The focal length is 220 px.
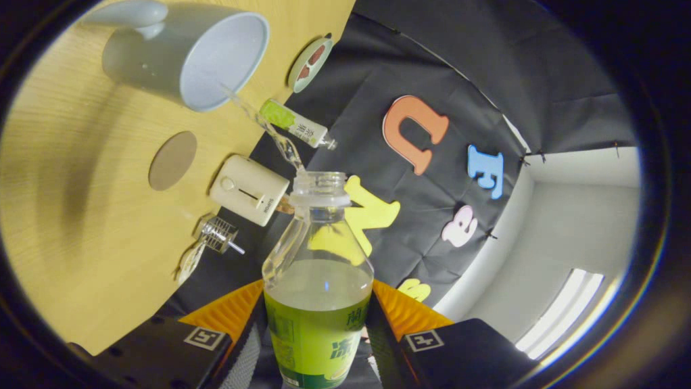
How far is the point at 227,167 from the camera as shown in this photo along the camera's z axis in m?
0.433

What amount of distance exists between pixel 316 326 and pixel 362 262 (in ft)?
0.151

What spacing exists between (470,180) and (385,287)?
1.046m

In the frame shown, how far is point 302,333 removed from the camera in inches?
3.50

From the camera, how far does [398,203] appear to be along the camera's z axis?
0.870 m

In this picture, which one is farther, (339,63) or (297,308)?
(339,63)

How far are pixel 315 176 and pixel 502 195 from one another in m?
1.385

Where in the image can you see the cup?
(189,54)

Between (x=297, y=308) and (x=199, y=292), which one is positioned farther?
(x=199, y=292)

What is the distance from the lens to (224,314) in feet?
0.259

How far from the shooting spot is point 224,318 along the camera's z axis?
0.076 metres

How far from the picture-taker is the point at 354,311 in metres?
0.097

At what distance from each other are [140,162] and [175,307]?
98.4cm

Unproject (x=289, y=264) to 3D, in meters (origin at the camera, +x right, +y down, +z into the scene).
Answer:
(-0.027, 0.040, 0.100)

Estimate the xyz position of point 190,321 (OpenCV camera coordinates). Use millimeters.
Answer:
(-70, 69, 64)

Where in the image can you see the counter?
[85,217]

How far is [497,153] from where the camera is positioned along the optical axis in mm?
986

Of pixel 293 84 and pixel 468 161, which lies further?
pixel 468 161

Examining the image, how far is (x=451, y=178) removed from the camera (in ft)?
3.055
